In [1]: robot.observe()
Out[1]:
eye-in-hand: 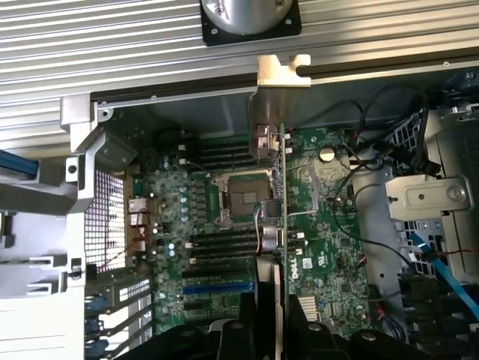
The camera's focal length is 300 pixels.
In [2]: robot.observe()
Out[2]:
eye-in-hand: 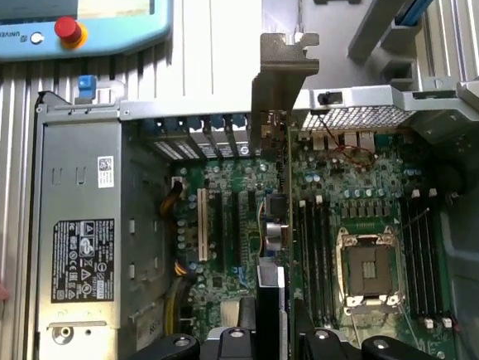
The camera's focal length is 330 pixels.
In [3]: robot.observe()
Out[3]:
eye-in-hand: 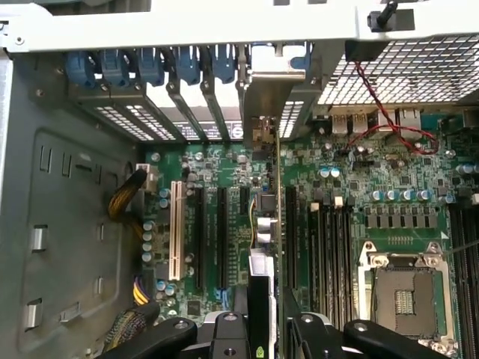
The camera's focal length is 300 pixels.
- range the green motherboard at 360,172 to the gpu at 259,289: 0.186 metres.
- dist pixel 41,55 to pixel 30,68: 0.012 metres.
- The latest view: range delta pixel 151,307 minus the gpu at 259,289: 0.085 metres.
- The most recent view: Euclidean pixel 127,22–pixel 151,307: 0.179 metres.
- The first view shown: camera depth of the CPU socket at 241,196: 0.412 metres.
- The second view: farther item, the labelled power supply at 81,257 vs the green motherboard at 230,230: The green motherboard.
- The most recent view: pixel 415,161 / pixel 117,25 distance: 0.260 metres.
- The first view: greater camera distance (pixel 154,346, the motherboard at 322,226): The motherboard at 322,226.
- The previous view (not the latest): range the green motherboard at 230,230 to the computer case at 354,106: 0.213 metres.
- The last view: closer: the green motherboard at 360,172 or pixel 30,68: Pixel 30,68.
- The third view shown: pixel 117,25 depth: 0.132 metres.
